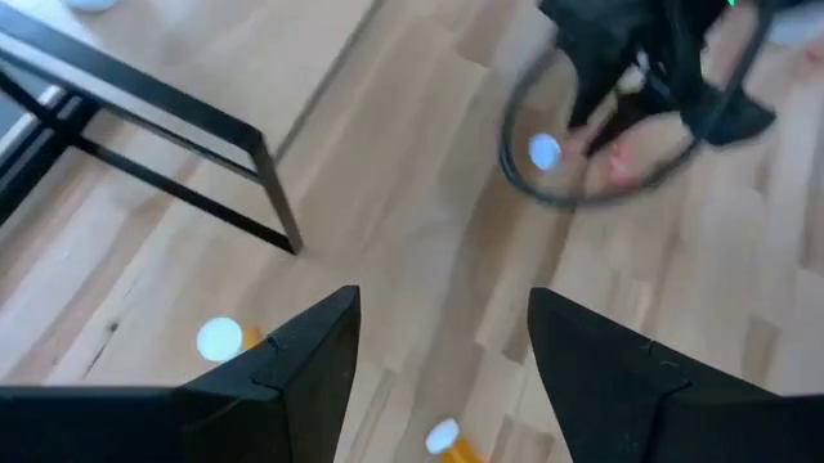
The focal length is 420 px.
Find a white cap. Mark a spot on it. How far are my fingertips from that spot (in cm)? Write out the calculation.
Where the fingertips would meet: at (453, 308), depth ≈ 11.0 cm
White cap: at (222, 333), depth ≈ 31.0 cm
Ahead = object depth - fingertip depth = 31.0 - 11.0 = 20.0 cm
Right of the fingertips ≈ -15.4 cm
Down from the fingertips ≈ 5.5 cm
Distance = √(ahead² + right² + down²) = √(20.0² + (-15.4)² + 5.5²) = 25.8 cm
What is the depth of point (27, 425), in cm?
3.4
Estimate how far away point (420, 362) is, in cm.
32.5
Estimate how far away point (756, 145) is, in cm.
43.2
